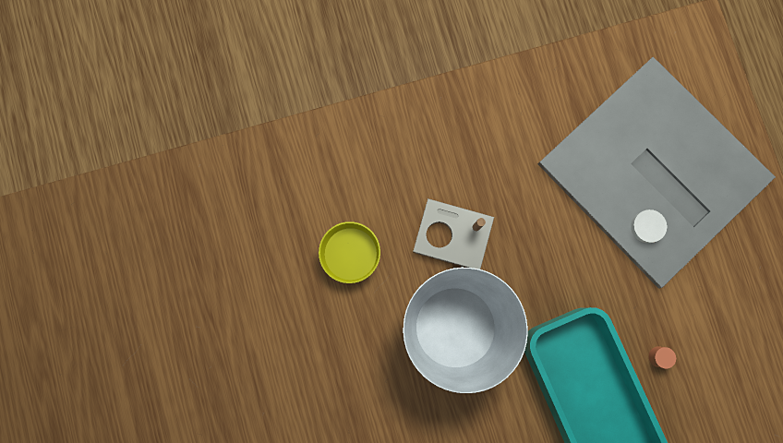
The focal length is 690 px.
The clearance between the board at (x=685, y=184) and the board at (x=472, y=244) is 84 millimetres.
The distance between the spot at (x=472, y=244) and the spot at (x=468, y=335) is 105 millimetres.
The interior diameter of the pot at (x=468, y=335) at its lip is 122 millimetres.
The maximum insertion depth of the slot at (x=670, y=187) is 6 millimetres.
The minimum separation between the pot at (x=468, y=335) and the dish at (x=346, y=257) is 60 millimetres.
